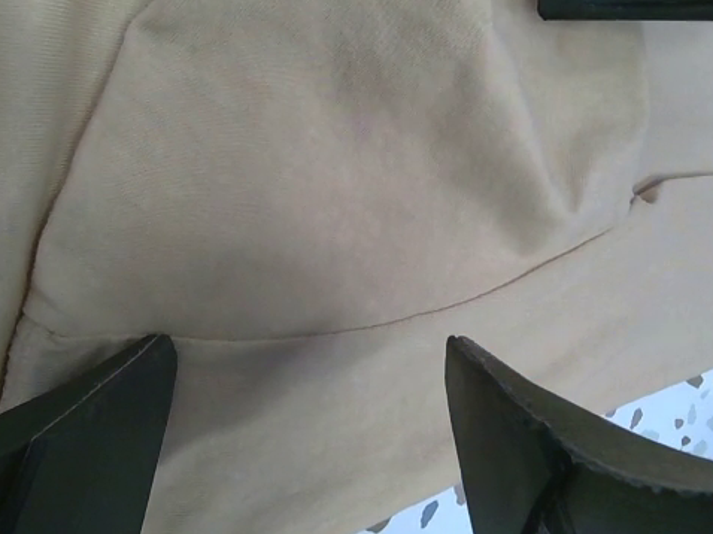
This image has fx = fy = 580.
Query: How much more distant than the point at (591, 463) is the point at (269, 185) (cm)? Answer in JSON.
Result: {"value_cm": 8}
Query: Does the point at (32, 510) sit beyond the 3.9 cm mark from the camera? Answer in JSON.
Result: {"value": true}
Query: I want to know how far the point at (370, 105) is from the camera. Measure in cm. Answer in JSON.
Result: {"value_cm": 16}
